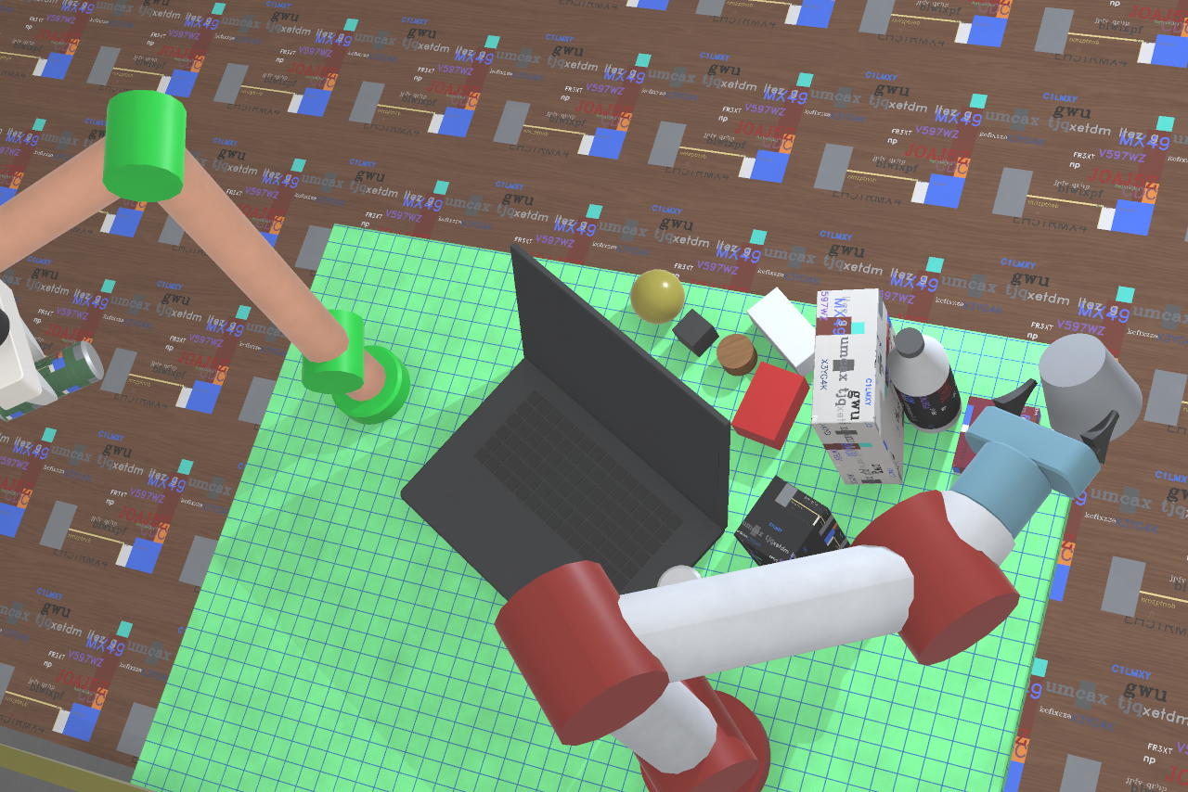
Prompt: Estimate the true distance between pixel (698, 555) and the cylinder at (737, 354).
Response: About 0.25 m

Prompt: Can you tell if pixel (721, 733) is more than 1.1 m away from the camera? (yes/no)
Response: Yes

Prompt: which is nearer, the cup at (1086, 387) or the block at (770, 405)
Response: The cup

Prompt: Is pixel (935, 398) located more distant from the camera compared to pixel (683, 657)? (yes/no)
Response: Yes

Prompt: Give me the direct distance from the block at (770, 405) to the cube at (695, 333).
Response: About 0.14 m

